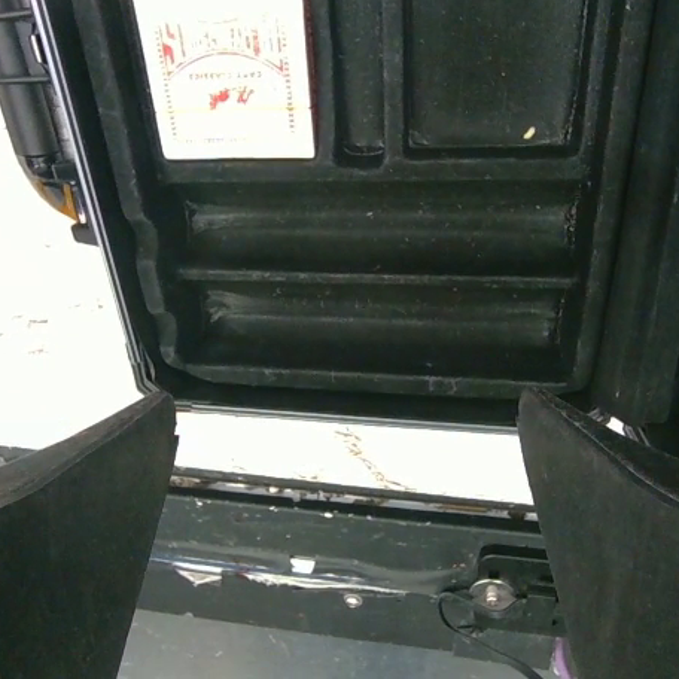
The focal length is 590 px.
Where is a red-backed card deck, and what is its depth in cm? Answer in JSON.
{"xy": [231, 61], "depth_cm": 22.2}
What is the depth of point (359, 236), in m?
0.26
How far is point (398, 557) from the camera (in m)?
0.38
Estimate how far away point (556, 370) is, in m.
0.26
